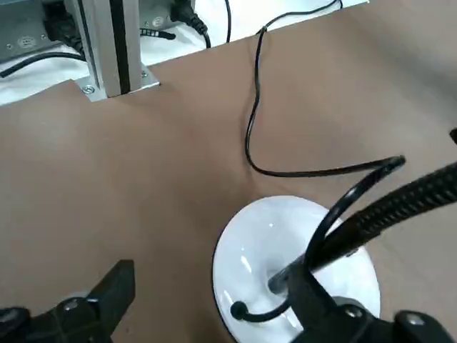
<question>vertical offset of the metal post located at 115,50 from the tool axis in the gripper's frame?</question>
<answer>5.9 inches up</answer>
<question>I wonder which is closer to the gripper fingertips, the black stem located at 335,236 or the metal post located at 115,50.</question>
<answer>black stem</answer>
